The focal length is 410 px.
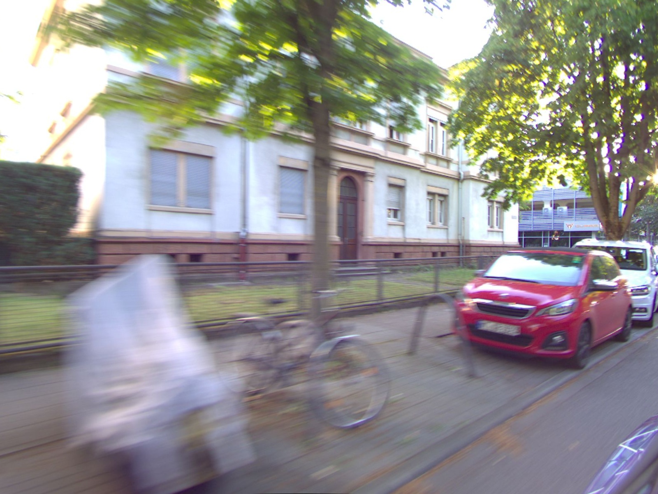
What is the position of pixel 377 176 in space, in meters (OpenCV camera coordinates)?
(2.02, -2.84, 17.24)

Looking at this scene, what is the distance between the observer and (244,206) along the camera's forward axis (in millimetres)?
12896

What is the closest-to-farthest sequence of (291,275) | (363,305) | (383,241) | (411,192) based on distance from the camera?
(363,305) < (291,275) < (383,241) < (411,192)

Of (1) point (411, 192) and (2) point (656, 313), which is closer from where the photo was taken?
(2) point (656, 313)

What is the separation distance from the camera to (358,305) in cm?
814

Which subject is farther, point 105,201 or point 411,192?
point 411,192

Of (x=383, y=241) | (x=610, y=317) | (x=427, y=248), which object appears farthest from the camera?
(x=427, y=248)

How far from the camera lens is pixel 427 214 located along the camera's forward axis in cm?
2029

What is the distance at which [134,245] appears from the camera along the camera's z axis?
1061 cm

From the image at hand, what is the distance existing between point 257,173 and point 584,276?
32.2 ft

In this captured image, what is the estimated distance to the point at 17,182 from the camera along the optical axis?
8583mm

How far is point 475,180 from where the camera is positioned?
2227 centimetres

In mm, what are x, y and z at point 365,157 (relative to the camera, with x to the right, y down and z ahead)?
(1477, -3460, 16536)

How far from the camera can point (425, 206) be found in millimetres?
20146

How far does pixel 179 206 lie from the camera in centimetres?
1163

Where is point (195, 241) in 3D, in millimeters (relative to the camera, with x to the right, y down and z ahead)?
(-3960, -151, 11857)

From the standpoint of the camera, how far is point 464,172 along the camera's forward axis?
22089 mm

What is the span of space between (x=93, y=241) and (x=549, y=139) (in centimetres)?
1430

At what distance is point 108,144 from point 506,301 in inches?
388

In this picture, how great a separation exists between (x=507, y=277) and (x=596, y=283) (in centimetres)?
105

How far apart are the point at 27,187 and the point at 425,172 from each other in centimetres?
1626

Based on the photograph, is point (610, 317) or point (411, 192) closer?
point (610, 317)

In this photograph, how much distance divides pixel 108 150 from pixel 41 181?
1822 millimetres
